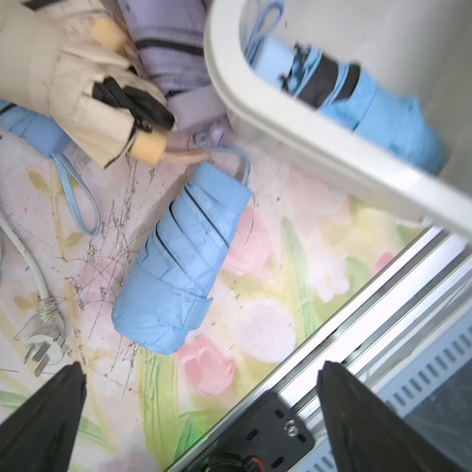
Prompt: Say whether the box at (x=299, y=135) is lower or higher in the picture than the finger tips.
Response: In the picture, the box at (x=299, y=135) appears higher than the finger tips.

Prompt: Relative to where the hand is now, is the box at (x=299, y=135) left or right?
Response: The box at (x=299, y=135)? right.

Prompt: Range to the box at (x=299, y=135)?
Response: 4.4 inches from the camera.

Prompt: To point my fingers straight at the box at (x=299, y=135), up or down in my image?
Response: Up, in its own frame.

